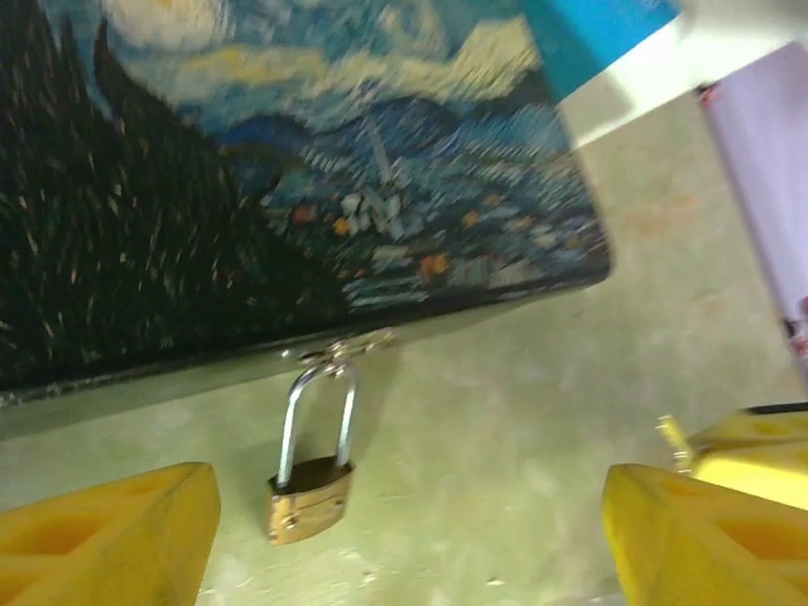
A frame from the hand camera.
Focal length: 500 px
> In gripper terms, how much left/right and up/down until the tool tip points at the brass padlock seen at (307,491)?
Correction is 1.3 inches to the left and 2.4 inches down.
